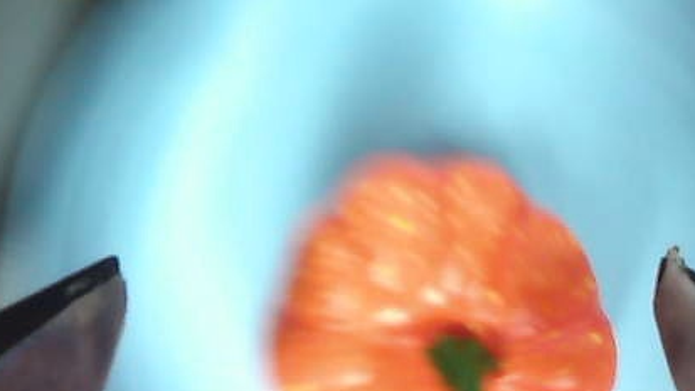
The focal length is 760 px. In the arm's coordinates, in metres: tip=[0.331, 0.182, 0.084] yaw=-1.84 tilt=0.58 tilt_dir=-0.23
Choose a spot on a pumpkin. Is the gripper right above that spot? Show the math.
Pumpkin: at (433, 321)
Where the gripper would land: (394, 279)
Gap right in the picture: about 0.008 m
Gap up in the picture: about -0.007 m
Picture right, in the arm's axes = (cos(yaw), sin(yaw)) = (cos(-1.84), sin(-1.84)) = (-0.266, -0.964)
Picture up, in the arm's axes = (-sin(yaw), cos(yaw)) = (0.964, -0.266)
Move = gap right * picture right + gap up * picture up = 0.008 * (-0.266, -0.964) + (-0.007) * (0.964, -0.266) = (-0.009, -0.006) m
Goal = tip + move = (0.331, 0.182) + (-0.009, -0.006) = (0.322, 0.176) m
Distance to move = sqrt((-0.009)^2 + (-0.006)^2) = 0.011 m
Lined up (within 0.02 m)? 0.011 < 0.02, so yes
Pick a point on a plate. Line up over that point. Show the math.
Plate: at (433, 17)
Where the gripper would land: (394, 279)
Gap right in the picture: about 0.010 m
Gap up in the picture: about 0.074 m
Picture right, in the arm's axes = (cos(yaw), sin(yaw)) = (cos(-1.84), sin(-1.84)) = (-0.266, -0.964)
Picture up, in the arm's axes = (-sin(yaw), cos(yaw)) = (0.964, -0.266)
Move = gap right * picture right + gap up * picture up = 0.010 * (-0.266, -0.964) + 0.074 * (0.964, -0.266) = (0.069, -0.029) m
Goal = tip + move = (0.331, 0.182) + (0.069, -0.029) = (0.400, 0.153) m
Distance to move = sqrt(0.069^2 + (-0.029)^2) = 0.075 m
Lined up before moving (within 0.02 m)? 0.075 >= 0.02, so no
